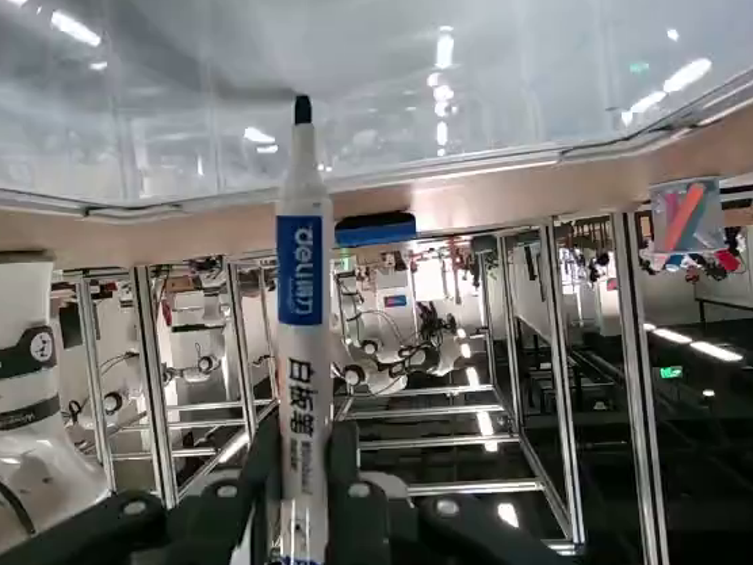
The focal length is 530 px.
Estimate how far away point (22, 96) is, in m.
0.123
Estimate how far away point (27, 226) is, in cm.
41.5
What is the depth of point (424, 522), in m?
0.104
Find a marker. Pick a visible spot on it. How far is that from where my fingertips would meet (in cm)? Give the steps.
Where the fingertips would meet: pixel (309, 447), depth ~ 15.6 cm
Marker: pixel (302, 352), depth ~ 13.2 cm
Ahead = object depth - fingertip depth = 13.2 - 15.6 = -2.4 cm
Right of the fingertips ~ 0.0 cm
Down from the fingertips ~ -3.2 cm
Distance = sqrt(ahead**2 + right**2 + down**2) = sqrt((-2.4)**2 + 0.0**2 + (-3.2)**2) = 4.0 cm
